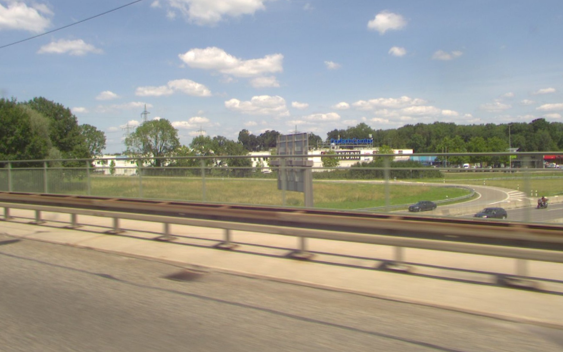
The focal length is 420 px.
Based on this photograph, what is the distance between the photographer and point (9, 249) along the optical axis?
23.2 feet

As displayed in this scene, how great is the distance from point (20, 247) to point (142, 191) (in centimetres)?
527

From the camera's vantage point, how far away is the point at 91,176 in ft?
44.1

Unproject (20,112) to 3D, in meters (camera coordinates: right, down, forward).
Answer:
(-41.62, -9.71, 64.98)

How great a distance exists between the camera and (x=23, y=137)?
208 ft

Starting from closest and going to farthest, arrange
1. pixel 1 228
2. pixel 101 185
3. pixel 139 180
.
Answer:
pixel 1 228, pixel 139 180, pixel 101 185

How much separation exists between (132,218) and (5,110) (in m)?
69.8

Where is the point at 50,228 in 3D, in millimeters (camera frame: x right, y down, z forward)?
(-4795, 1051, 8614)

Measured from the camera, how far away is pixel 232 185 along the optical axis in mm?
10570

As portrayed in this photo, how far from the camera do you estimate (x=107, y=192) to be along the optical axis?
1316 centimetres

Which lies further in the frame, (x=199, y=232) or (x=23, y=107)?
(x=23, y=107)

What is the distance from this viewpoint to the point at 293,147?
3135cm

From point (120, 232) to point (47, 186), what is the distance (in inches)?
337

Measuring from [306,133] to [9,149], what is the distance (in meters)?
55.5

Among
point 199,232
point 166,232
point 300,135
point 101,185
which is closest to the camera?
point 166,232

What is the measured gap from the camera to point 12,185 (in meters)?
16.0

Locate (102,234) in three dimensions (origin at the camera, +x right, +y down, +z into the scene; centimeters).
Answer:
(-340, 106, 791)

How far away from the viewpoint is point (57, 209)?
8.32 meters

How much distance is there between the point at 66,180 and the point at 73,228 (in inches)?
254

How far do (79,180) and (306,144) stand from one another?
19.6m

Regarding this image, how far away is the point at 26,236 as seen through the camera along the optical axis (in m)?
7.90

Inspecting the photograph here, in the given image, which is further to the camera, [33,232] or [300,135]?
[300,135]

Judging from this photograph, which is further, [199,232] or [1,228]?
[1,228]
